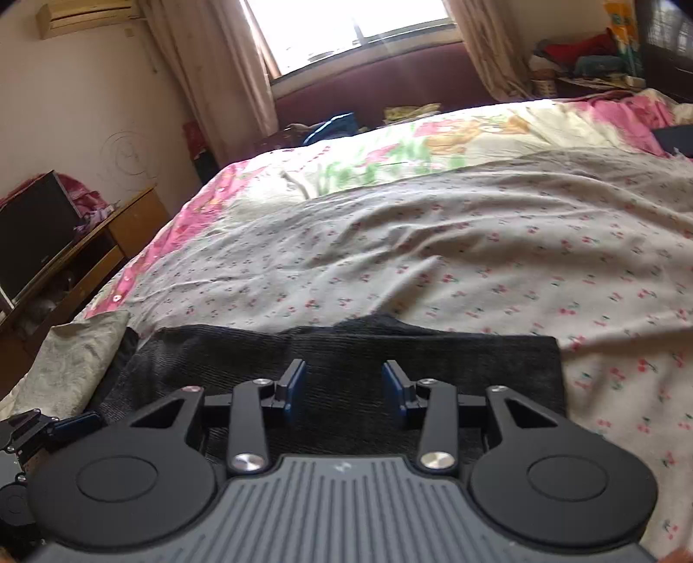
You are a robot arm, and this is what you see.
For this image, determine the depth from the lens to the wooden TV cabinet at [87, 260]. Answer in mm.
1112
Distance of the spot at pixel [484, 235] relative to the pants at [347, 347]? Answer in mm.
208
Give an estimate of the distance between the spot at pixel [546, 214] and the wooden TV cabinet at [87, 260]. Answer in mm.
1597
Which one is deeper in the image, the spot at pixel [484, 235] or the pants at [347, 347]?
spot at pixel [484, 235]
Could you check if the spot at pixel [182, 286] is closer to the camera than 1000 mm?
Yes
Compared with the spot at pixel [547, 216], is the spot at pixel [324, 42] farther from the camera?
Yes
